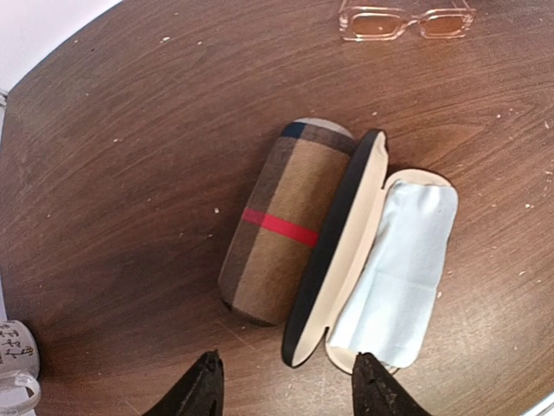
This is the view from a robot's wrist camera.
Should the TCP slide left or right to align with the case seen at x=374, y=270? Right.
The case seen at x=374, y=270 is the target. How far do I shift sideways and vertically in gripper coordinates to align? 0.064 metres right, 0.034 metres down.
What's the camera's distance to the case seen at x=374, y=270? Roughly 0.205 metres.
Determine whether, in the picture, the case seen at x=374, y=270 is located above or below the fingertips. Above.
